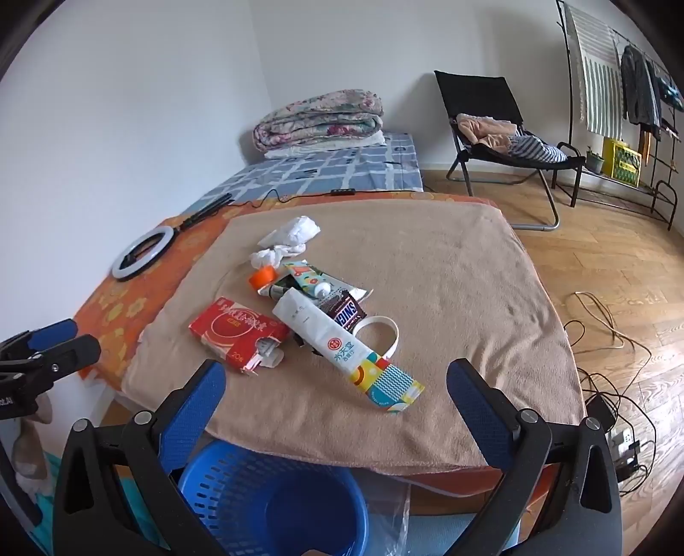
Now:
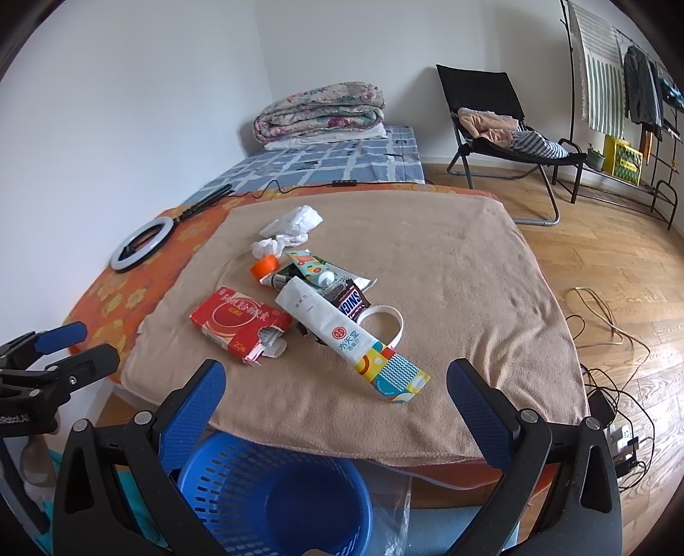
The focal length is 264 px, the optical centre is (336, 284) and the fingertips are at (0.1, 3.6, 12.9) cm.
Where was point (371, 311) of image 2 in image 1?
[367, 322]
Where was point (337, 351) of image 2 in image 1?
[333, 362]
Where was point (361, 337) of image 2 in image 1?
[356, 348]
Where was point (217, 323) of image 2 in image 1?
[216, 334]
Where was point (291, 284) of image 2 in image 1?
[288, 295]
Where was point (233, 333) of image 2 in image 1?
[231, 343]
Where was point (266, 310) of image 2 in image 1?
[263, 320]
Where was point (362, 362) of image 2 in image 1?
[357, 373]
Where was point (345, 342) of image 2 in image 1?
[340, 353]
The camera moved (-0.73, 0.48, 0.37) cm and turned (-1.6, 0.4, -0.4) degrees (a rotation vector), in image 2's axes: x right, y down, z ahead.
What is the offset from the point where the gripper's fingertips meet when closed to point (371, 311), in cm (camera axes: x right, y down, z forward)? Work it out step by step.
Match in image 1: (367, 322)
Lens distortion: small
Without the rotation = (367, 322) rotated by (1.6, -0.4, 0.4) degrees = (365, 315)
Shift in x = 365 − 371 = -6 px, too small to triangulate
Depth by eye ≈ 32.5 cm
Right of the camera = (x − centre x) × depth / focal length = (371 − 336) × 32.5 / 264 = 4.3 cm
Down from the camera = (y − centre y) × depth / focal length = (311 − 284) × 32.5 / 264 = 3.3 cm
Offset = (right, down, depth) − fingertips = (4.3, 3.3, 32.5) − (0.1, 3.6, 12.9) = (4.2, -0.3, 19.6) cm
Between the fingers? no
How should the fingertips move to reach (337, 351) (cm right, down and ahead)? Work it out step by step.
Match in image 1: (333, 362)
Lens distortion: small
Without the rotation = (333, 362) rotated by (1.6, -0.4, 0.4) degrees = (331, 354)
Shift in x = 331 − 337 = -6 px, too small to triangulate
Depth by eye ≈ 25.9 cm
Right of the camera ≈ 0.1 cm
Down from the camera ≈ 6.8 cm
Offset = (right, down, depth) − fingertips = (0.1, 6.8, 25.9) − (0.1, 3.6, 12.9) = (0.0, 3.2, 13.0) cm
Between the fingers? no
